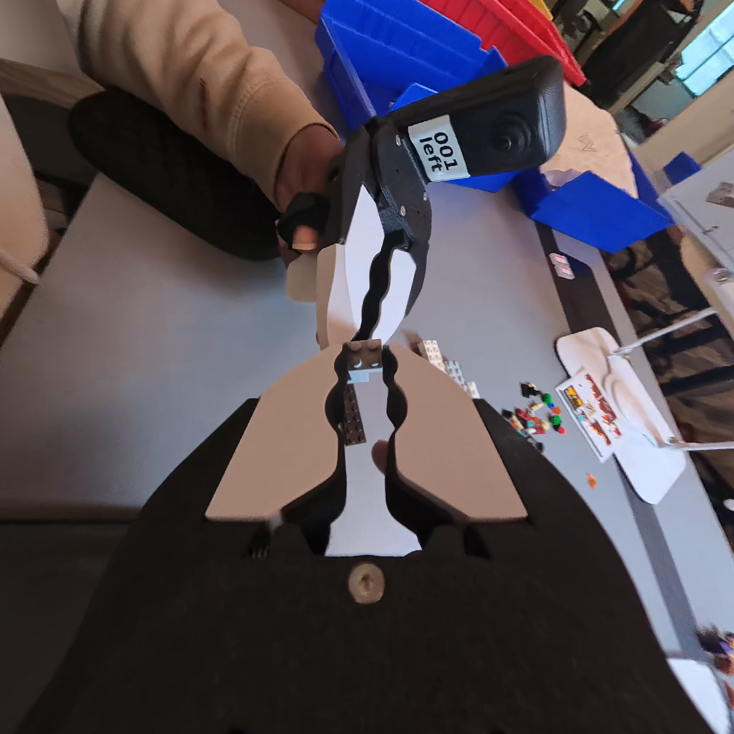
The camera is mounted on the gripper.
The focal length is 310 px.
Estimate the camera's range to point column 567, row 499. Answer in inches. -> I'd say 2.6 in.
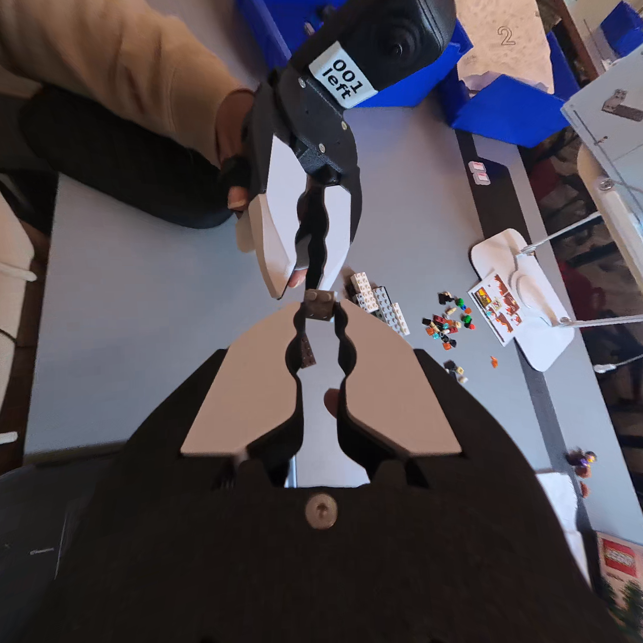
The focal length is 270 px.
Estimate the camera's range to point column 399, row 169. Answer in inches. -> I'd say 16.5 in.
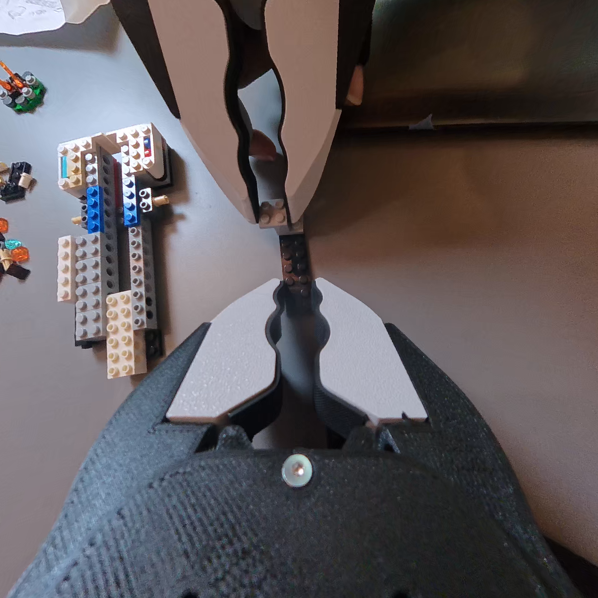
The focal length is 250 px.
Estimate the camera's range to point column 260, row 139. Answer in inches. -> I'd say 6.1 in.
